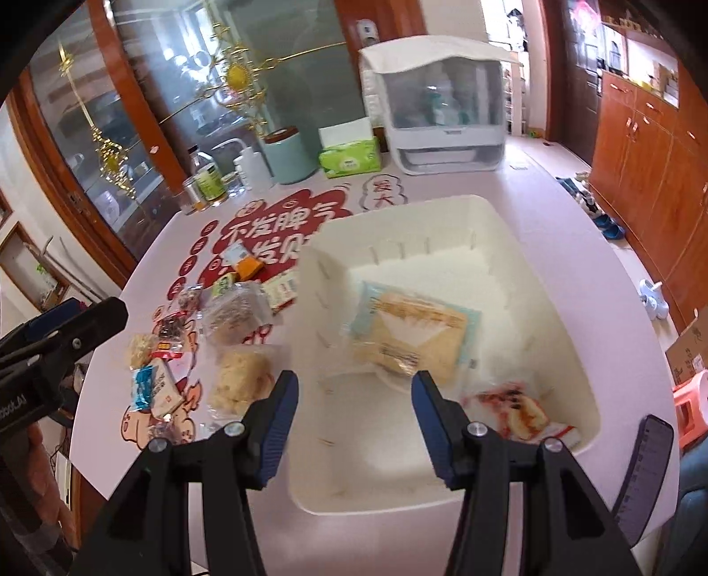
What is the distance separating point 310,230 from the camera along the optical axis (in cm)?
49.0

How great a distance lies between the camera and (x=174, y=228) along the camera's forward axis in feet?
2.334

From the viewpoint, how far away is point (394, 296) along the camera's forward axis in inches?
12.25

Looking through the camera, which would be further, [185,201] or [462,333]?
[185,201]

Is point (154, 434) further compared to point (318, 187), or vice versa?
point (318, 187)

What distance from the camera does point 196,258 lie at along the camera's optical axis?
1.784 feet

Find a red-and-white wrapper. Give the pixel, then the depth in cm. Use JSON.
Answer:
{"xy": [514, 411], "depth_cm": 17.6}

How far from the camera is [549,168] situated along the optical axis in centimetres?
174.4

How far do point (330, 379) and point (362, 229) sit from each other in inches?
7.40

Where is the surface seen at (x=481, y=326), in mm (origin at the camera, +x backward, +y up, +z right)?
(-291, -43, 149)

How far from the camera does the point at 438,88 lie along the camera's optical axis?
0.397 metres

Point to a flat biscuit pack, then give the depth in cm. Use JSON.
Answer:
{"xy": [412, 329], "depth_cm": 27.1}

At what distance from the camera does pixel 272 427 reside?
0.256 ft

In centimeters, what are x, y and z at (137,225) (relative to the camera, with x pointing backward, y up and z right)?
(-123.6, 40.6, -131.2)

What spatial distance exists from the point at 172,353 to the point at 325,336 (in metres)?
0.285

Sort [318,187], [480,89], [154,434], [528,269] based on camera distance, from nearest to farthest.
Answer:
1. [528,269]
2. [154,434]
3. [480,89]
4. [318,187]

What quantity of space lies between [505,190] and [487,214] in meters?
0.221

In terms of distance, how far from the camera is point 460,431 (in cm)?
7.3

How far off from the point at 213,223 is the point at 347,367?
0.563 m

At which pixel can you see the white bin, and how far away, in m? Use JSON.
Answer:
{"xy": [309, 284], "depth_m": 0.307}

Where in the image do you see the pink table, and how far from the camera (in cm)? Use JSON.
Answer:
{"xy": [554, 231], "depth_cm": 36.1}
